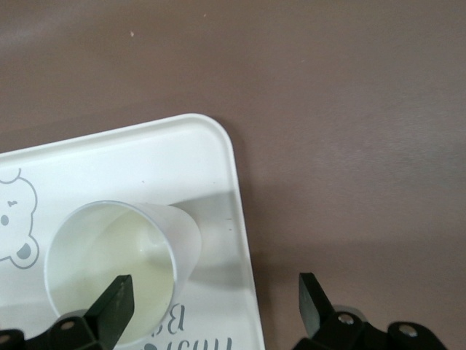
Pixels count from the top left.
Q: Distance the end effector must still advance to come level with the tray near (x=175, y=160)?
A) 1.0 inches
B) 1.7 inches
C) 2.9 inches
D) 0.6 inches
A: C
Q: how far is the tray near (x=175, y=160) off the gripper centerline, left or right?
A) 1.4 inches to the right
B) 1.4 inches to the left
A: B
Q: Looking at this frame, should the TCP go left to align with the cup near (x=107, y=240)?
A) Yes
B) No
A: A
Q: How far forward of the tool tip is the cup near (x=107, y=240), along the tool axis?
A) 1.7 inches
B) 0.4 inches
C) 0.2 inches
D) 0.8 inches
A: A
